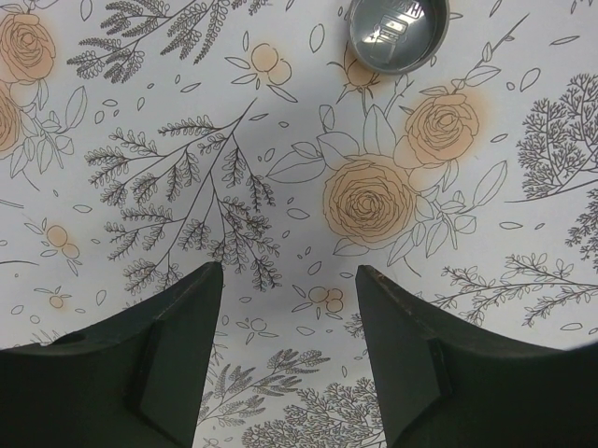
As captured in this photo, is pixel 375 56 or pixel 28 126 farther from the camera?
pixel 28 126

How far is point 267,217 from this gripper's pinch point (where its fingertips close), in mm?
30

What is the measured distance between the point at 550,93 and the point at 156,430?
165 mm

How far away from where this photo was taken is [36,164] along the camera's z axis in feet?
0.573

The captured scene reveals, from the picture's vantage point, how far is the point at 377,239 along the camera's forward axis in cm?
16.3

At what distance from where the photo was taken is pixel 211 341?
0.441ft

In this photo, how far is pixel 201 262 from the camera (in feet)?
0.593

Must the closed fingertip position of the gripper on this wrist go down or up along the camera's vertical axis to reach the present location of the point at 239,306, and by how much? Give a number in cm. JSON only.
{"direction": "down", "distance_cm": 2.2}

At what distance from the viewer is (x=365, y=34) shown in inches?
5.05

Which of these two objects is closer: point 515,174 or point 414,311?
point 414,311

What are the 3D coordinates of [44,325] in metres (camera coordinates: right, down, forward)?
(-0.145, 0.058, 0.213)

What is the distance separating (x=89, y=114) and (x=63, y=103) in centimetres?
1.3

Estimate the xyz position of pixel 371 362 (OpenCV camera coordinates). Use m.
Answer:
(0.027, 0.046, 0.125)

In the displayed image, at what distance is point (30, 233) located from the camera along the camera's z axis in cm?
19.0

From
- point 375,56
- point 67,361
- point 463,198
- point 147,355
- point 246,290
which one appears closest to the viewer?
point 67,361

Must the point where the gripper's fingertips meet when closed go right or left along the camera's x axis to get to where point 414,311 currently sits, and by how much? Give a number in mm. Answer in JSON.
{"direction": "right", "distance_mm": 33}

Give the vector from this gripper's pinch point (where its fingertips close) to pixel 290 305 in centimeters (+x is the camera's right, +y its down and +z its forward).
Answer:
(0.1, 2.1, 3.3)

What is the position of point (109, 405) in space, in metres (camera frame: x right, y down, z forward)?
(-0.030, 0.030, 0.061)

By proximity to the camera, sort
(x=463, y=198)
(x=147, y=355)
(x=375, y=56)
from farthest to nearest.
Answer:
1. (x=463, y=198)
2. (x=375, y=56)
3. (x=147, y=355)

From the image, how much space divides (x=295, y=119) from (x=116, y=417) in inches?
4.72

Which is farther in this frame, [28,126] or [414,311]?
[28,126]

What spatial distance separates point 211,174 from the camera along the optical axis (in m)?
0.163

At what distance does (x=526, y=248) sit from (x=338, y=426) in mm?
138

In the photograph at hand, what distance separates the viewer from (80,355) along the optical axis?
0.055 metres

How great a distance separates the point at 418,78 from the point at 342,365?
0.462 feet

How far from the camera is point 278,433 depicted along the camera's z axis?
8.53 inches

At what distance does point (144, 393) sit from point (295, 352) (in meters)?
0.127
